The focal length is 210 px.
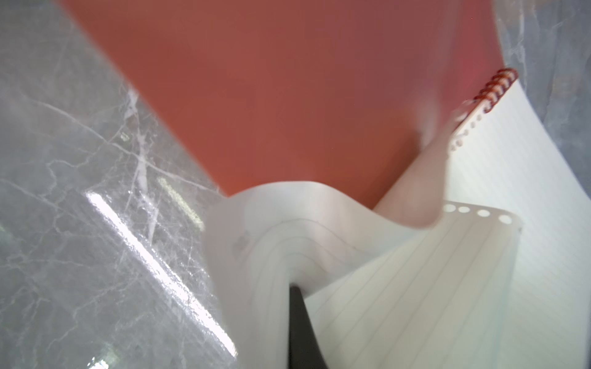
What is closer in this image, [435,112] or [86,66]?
[86,66]

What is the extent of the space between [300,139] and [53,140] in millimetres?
157

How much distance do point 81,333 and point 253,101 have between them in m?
0.176

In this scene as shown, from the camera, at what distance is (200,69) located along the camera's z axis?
0.145 metres

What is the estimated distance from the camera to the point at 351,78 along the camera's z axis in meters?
0.168

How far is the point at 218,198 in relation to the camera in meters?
0.145

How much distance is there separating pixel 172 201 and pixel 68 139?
0.229ft

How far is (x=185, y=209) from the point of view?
14.1cm

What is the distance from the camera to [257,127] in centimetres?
15.2

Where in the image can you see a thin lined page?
[400, 287]

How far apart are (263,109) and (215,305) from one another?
0.134 metres

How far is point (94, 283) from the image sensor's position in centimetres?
12.9

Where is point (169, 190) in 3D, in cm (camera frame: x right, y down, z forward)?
(-8.0, 0.6, 13.9)

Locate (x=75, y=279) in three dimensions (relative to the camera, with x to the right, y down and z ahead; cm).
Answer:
(-13.2, 5.7, 12.7)

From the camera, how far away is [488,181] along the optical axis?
7.40 inches

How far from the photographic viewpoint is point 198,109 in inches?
5.67

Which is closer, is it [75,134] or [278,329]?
[278,329]
